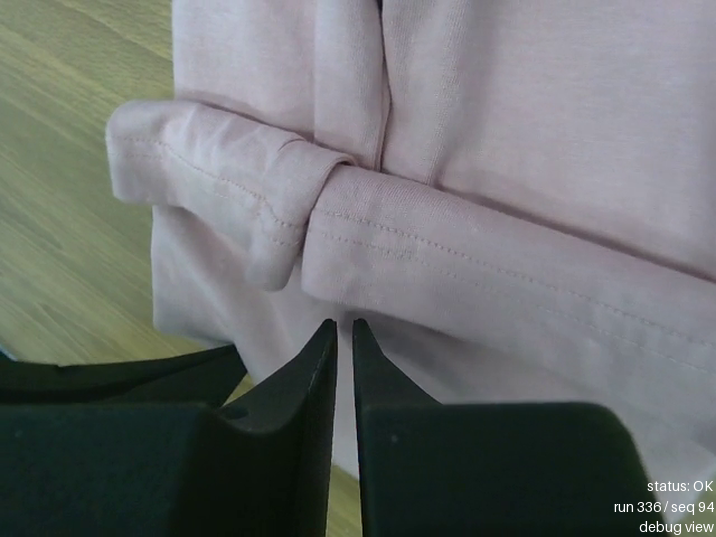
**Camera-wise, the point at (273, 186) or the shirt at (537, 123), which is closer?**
The shirt at (537, 123) is in front.

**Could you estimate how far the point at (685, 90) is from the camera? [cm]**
The depth is 10.1 centimetres.

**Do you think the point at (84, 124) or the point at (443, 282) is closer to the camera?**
Pretty sure it's the point at (443, 282).

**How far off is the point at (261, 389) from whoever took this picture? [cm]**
Somewhere near 9.0 centimetres.

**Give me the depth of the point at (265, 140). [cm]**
14.4 centimetres, roughly.

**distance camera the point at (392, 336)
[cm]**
About 15.8 centimetres.

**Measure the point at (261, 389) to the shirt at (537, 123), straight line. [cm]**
Straight line: 9.7 centimetres.

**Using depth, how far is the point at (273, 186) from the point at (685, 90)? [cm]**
roughly 11.0 centimetres

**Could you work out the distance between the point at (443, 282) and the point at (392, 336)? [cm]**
approx 3.7 centimetres

